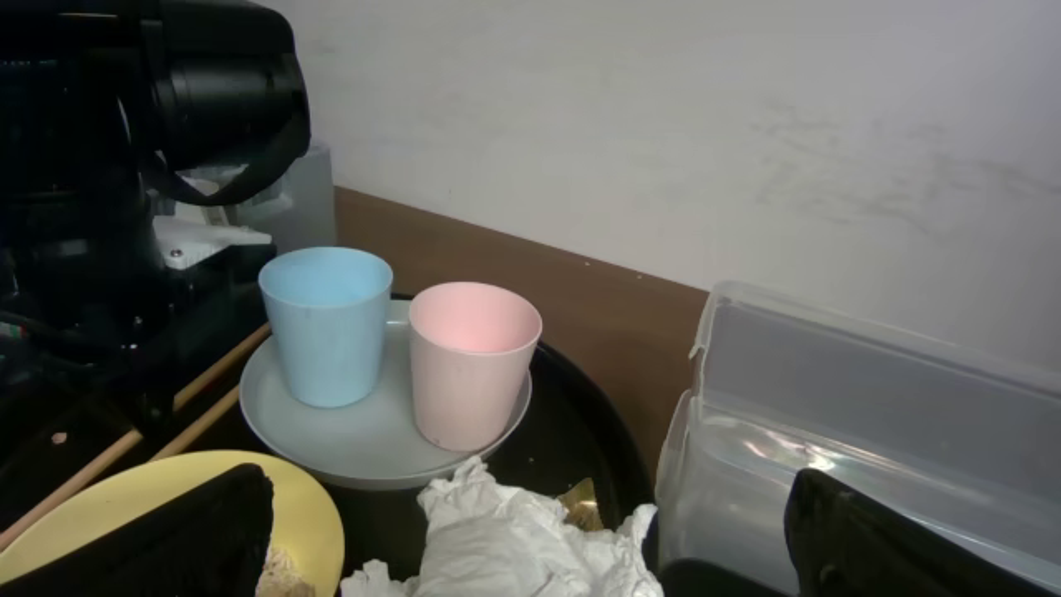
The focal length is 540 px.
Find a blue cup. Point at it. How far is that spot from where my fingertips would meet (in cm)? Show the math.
Where the fingertips would meet: at (524, 494), depth ≈ 9.5 cm
Blue cup: at (325, 282), depth ≈ 35.3 cm
Ahead = object depth − fingertip depth = 35.3 − 9.5 = 25.8 cm
Right of the fingertips ≈ -13.1 cm
Down from the fingertips ≈ -4.4 cm
Distance = √(ahead² + right² + down²) = √(25.8² + (-13.1)² + (-4.4)²) = 29.3 cm
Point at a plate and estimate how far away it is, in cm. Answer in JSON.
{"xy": [358, 445], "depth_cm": 32.7}
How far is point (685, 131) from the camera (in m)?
0.553
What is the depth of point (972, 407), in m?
0.341
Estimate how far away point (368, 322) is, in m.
0.319
